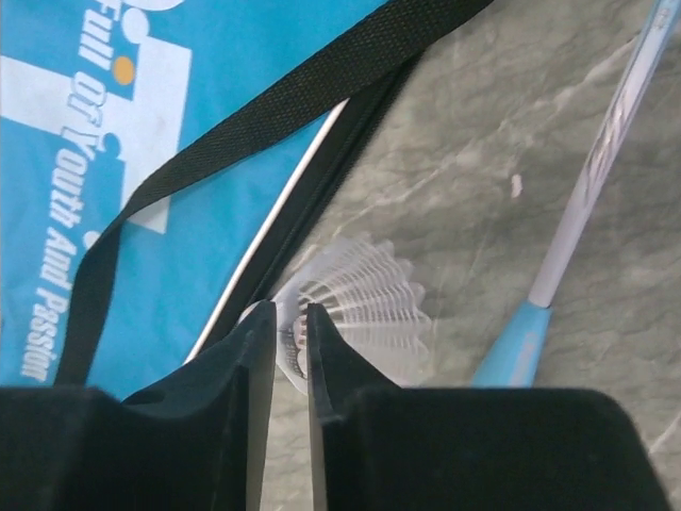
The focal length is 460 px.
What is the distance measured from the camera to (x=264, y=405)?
0.12 metres

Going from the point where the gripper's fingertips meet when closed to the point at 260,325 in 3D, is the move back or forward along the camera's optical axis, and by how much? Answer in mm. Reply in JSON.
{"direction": "back", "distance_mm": 32}

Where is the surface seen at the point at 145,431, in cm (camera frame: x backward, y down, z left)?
(-4.1, 1.6, 1.8)

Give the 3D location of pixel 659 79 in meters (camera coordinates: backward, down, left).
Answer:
(-0.150, -0.055, -0.099)

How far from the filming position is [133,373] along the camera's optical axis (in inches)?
9.56

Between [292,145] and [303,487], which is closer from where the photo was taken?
[292,145]

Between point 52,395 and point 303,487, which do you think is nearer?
point 52,395

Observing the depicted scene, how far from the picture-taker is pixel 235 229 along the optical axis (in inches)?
7.68

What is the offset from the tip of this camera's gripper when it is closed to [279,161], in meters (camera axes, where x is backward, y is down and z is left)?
(-0.030, -0.055, 0.007)

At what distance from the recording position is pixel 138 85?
190mm

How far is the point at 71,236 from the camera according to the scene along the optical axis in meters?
0.23

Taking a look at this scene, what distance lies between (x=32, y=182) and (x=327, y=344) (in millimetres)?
200

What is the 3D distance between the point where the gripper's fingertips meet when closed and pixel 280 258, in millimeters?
53

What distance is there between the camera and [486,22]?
158 mm

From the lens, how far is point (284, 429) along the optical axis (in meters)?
0.24

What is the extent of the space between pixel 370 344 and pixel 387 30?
0.12 m

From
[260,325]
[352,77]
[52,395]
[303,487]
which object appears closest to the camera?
[52,395]

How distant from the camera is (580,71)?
155mm

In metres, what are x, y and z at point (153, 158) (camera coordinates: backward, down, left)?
(-0.199, -0.043, 0.083)

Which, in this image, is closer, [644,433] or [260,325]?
[260,325]

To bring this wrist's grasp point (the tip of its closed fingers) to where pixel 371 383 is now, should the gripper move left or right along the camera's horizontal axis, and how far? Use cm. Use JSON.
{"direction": "right", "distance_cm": 2.2}

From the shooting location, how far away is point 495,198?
0.17 m

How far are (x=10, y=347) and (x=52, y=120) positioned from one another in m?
0.15

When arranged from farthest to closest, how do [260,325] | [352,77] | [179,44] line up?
[179,44] > [352,77] > [260,325]

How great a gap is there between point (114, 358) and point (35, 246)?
0.07m

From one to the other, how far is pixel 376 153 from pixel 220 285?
0.09 metres

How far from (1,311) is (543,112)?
0.962 feet
